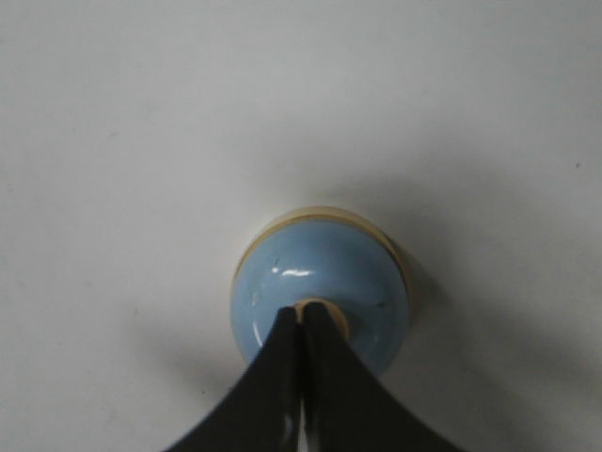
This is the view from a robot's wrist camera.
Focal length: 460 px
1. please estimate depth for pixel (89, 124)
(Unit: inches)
6.9
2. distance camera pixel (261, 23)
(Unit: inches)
6.6
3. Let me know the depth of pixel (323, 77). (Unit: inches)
6.5
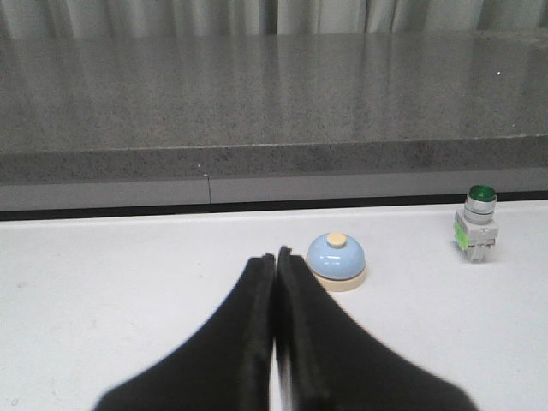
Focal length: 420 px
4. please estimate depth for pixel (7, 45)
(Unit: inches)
38.1
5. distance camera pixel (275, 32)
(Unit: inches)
40.6
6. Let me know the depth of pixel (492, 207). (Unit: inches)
16.4
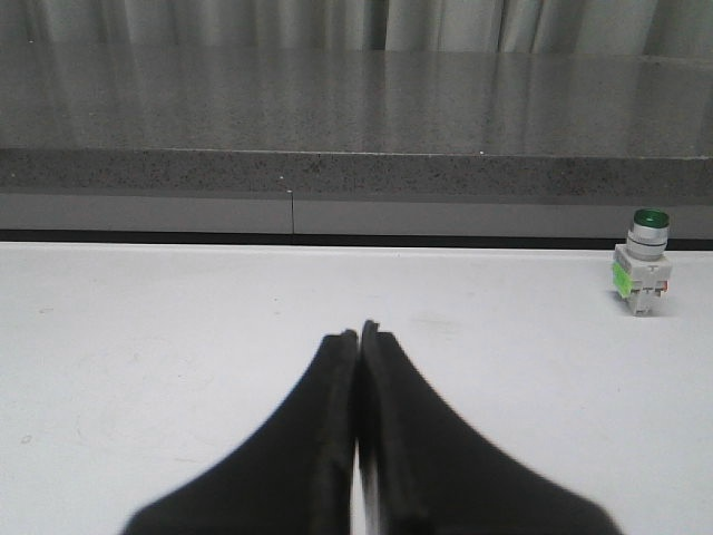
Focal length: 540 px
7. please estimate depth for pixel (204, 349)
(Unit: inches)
15.6
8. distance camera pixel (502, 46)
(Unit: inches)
41.3
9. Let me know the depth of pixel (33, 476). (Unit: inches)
11.7
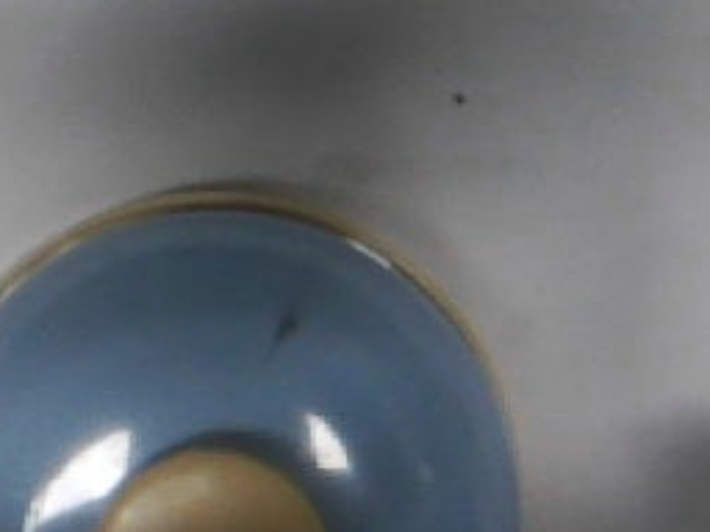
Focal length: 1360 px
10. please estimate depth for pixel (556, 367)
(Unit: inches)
6.1
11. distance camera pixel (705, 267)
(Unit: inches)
6.2
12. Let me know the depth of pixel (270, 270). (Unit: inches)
4.8
